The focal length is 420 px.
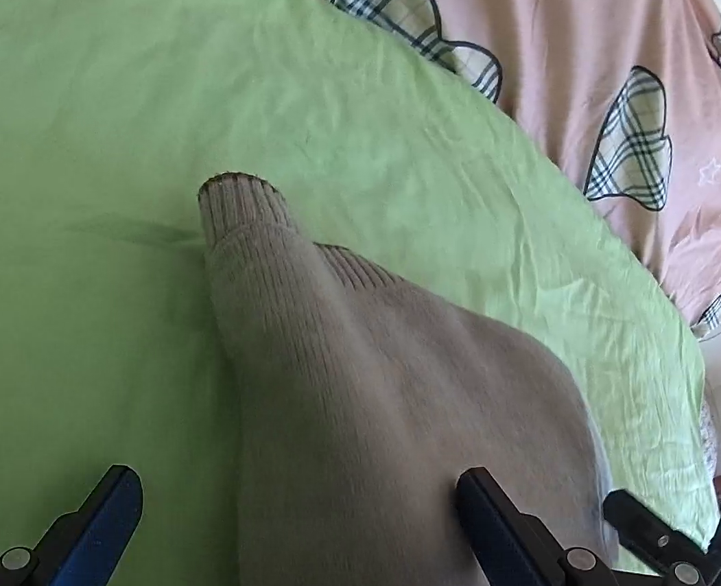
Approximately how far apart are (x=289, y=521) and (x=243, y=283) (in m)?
0.068

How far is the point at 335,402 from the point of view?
0.349ft

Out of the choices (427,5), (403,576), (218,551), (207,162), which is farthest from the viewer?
(427,5)

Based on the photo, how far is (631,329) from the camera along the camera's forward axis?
1.554 feet

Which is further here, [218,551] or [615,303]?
[615,303]

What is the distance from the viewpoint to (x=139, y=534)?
93 millimetres

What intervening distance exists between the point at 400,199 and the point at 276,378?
0.163 metres

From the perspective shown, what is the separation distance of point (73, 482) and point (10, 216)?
0.303ft

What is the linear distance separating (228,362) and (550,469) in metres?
0.138

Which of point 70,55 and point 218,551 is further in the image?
point 70,55

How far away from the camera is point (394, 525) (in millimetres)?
91

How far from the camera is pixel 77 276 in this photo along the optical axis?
0.116 m

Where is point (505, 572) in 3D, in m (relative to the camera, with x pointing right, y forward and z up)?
(0.036, 0.078, -0.062)

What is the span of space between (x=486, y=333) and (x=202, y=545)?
0.139m

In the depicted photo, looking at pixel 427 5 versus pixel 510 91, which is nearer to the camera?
pixel 427 5

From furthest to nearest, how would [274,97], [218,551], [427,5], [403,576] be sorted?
[427,5], [274,97], [218,551], [403,576]

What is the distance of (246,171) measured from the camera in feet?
0.595

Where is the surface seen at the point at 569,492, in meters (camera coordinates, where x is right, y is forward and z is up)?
(0.096, 0.157, -0.083)

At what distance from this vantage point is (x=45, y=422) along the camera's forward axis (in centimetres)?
9.1

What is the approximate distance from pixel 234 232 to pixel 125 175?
0.197 feet

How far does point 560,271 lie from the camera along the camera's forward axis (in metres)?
0.386

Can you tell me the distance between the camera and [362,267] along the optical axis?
0.538ft

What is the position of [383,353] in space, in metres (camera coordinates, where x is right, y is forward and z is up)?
(0.008, 0.138, -0.020)
